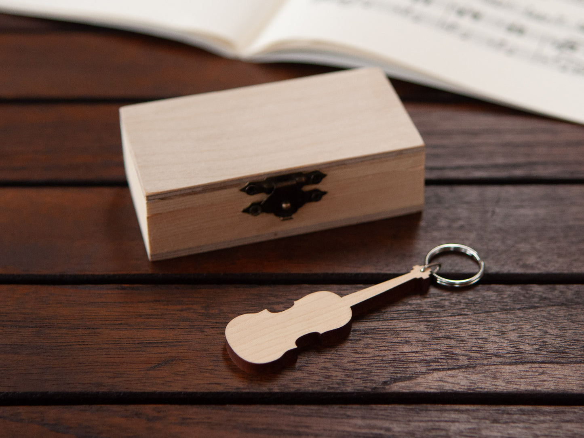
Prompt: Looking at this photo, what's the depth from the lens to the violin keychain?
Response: 0.326 m

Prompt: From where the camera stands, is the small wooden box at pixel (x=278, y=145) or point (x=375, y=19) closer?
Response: The small wooden box at pixel (x=278, y=145)

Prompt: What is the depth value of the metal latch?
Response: 0.350 m

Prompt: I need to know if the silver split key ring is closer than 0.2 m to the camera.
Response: No

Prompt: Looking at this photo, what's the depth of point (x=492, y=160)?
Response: 0.394 m

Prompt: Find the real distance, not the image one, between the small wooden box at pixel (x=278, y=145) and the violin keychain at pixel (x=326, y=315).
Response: 0.068 m

